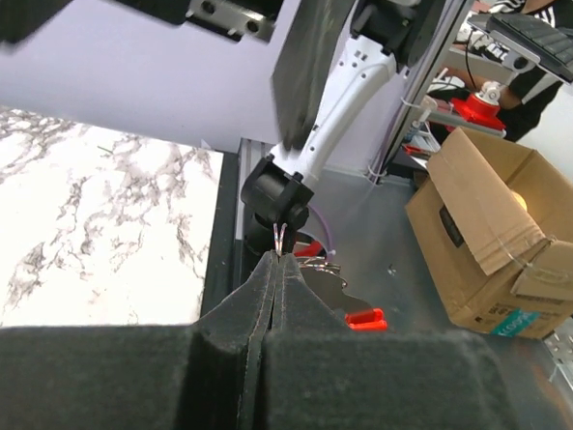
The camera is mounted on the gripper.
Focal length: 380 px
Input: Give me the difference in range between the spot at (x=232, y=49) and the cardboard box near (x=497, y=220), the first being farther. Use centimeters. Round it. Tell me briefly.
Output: By about 19 centimeters.
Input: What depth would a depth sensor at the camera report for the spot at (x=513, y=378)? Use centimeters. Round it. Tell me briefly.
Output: It's about 52 centimeters away.
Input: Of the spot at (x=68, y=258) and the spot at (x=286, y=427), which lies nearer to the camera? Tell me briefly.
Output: I'd say the spot at (x=286, y=427).
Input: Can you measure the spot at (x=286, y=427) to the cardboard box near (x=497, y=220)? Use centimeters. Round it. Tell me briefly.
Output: I'd say 54 centimeters.
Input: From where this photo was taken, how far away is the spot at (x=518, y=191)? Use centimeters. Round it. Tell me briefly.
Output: Somewhere near 70 centimeters.
